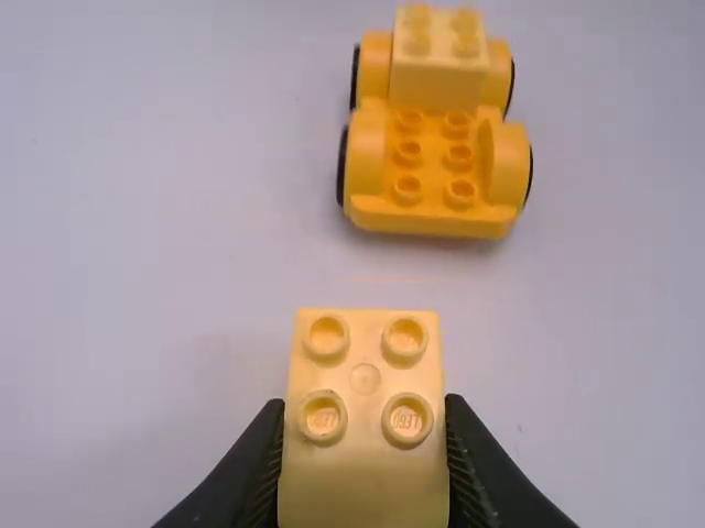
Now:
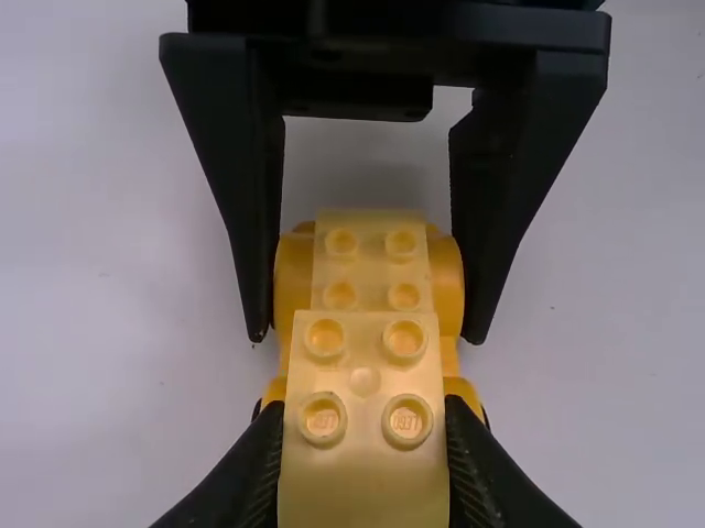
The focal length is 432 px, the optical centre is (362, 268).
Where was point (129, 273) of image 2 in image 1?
[219, 83]
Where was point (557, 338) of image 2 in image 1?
[573, 141]
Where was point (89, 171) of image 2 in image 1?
[186, 21]
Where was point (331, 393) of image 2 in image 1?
moved
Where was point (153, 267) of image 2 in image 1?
[238, 80]
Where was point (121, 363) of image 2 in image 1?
[213, 134]
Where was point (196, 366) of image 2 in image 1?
[272, 139]
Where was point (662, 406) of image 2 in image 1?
[664, 189]
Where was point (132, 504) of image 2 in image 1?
[222, 214]
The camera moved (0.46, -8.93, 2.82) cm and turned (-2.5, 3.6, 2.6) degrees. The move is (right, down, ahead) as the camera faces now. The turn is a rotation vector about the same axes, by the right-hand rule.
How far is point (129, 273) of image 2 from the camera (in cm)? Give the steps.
Same point in image 1: (219, 83)
Lens distortion: small
Corrected for the turn = (219, 83) rotated by (2.5, -3.6, -2.6) degrees = (176, 63)
Disparity in y = 63 - 273 = -210 px
Pixels from centre = 63 - 268 = -205 px
Depth = (focal length * move down - pixels from centre * move ahead) / disparity = (432 * (-8.93) - (-205) * 2.82) / (-210) = (-3857.76 - (-578.1)) / (-210) = -3279.66 / (-210) = 15.6 cm
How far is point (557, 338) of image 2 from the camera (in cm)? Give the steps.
Same point in image 1: (573, 141)
Lens distortion: small
Corrected for the turn = (573, 141) rotated by (2.5, -3.6, -2.6) degrees = (537, 115)
Disparity in y = 115 - 338 = -223 px
Pixels from centre = 115 - 268 = -153 px
Depth = (focal length * move down - pixels from centre * move ahead) / disparity = (432 * (-8.93) - (-153) * 2.82) / (-223) = (-3857.76 - (-431.46)) / (-223) = -3426.3 / (-223) = 15.4 cm
